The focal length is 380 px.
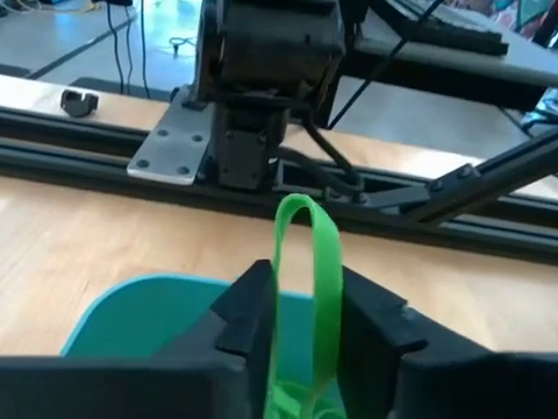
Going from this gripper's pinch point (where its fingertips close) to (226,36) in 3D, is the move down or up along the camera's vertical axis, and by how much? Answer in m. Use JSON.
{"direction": "up", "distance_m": 0.112}

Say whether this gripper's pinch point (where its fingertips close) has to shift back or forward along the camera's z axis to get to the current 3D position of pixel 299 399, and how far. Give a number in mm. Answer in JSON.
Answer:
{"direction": "forward", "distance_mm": 64}

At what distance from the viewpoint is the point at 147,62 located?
2831mm

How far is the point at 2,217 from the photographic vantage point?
0.786 feet

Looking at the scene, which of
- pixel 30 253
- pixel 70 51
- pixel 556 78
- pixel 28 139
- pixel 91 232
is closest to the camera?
pixel 30 253

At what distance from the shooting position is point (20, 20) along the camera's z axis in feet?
10.13

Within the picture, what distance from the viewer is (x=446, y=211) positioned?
28.0cm

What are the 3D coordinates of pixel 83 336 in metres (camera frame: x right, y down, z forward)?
(-0.069, 0.045, 0.127)

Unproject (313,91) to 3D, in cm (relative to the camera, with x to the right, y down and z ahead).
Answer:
(2.1, -7.3, 23.6)

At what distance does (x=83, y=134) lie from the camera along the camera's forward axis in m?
0.31

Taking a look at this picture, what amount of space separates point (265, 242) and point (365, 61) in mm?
393

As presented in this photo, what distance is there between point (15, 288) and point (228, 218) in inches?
5.58

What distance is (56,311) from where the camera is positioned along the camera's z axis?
19.4 cm

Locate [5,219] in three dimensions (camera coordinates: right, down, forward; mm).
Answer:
(-183, 7, 239)

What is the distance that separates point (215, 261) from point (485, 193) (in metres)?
0.19

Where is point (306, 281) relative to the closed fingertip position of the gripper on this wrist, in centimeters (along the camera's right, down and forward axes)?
(1.4, 2.7, 13.7)

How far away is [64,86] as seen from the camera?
41.1 centimetres

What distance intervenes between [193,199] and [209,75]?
0.10 metres

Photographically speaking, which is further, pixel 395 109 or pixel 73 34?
pixel 73 34

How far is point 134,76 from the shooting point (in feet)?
8.42

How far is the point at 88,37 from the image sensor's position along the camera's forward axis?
302.7 cm

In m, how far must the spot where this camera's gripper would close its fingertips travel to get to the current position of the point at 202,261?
0.14

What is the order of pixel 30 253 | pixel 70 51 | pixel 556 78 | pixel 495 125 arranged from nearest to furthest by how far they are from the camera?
pixel 30 253 < pixel 556 78 < pixel 70 51 < pixel 495 125

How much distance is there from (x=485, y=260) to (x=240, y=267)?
0.19 m

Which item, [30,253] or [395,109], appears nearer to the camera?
[30,253]

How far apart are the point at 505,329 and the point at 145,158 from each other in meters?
0.27

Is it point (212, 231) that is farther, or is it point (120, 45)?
point (120, 45)
